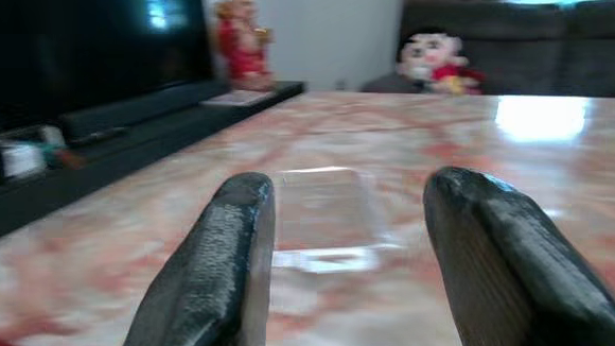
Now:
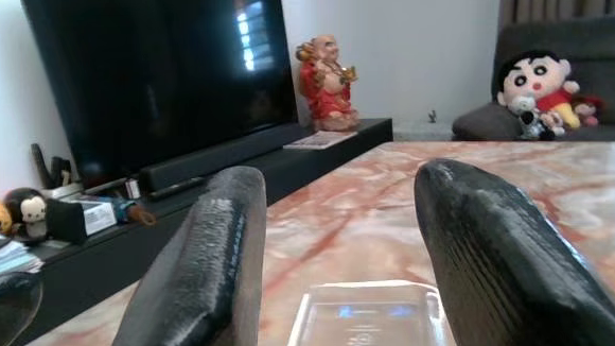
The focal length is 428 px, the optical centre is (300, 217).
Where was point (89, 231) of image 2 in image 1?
[9, 173]
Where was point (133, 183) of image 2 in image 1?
[49, 129]
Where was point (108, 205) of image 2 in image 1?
[27, 148]
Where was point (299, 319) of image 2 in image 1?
hidden
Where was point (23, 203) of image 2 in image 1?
out of view
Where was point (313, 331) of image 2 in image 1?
hidden
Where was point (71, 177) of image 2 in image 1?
out of view
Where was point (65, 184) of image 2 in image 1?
out of view
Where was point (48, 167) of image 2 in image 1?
out of view
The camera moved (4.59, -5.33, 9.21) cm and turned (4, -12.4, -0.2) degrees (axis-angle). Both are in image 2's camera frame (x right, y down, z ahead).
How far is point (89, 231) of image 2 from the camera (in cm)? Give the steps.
In image 1: (9, 173)
Lens distortion: small
Corrected for the turn = (9, 173) rotated by (-4, 12.4, 0.2) degrees = (130, 206)
Disparity in x = 130 - 89 = 41 px
Pixels from centre = 130 - 300 = -170 px
Depth = (focal length * move right - pixels from centre * move ahead) / disparity = (428 * 4.59 - (-170) * 9.21) / 41 = (1964.52 - (-1565.7)) / 41 = 3530.22 / 41 = 86.1 cm
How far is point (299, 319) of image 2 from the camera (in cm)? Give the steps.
In image 1: hidden, so can't triangulate
Depth by eye ~ 31.6 cm
